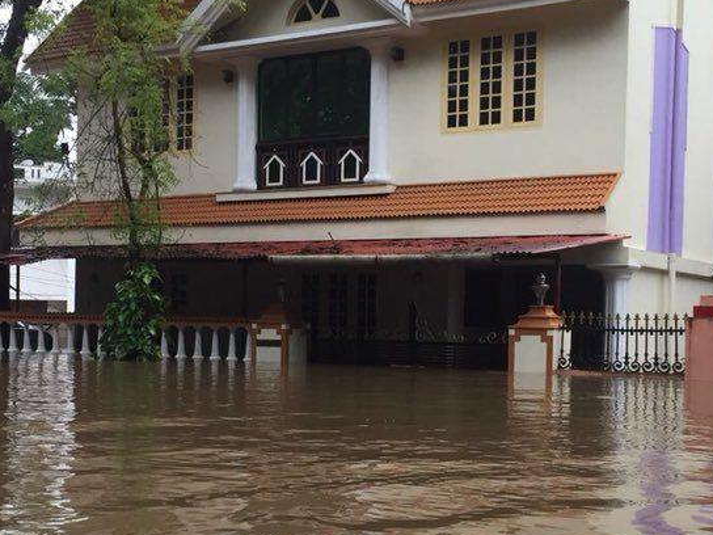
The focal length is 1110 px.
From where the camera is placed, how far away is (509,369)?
60.3 ft

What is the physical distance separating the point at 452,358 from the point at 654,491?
15210 millimetres

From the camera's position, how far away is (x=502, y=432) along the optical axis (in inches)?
386

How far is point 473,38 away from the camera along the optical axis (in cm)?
2142

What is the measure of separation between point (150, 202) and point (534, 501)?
1807 cm

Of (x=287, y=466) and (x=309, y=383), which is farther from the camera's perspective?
(x=309, y=383)

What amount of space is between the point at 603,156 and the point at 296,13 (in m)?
7.42

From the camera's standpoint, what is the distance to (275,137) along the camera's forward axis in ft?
78.5

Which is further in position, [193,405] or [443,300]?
[443,300]

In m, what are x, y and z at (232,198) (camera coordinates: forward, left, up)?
(23.95, 2.65, 1.46)

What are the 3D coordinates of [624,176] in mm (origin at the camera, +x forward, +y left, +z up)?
(19639, -4695, 1587)

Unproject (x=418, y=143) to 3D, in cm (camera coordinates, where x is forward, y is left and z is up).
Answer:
(2184, -121, 240)

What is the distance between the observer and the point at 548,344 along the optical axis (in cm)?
1803

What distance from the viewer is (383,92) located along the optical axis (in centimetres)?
2220

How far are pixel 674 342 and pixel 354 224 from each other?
20.9 feet

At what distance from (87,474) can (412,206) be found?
1467 cm

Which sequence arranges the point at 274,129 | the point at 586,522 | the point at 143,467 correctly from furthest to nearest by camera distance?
the point at 274,129
the point at 143,467
the point at 586,522

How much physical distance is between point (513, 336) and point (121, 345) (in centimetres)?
789

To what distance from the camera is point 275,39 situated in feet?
74.1

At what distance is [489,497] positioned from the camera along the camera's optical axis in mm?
6283

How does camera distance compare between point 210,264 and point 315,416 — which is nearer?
point 315,416

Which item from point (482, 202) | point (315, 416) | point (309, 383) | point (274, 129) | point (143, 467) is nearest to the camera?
point (143, 467)

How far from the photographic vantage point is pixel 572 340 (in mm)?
19873
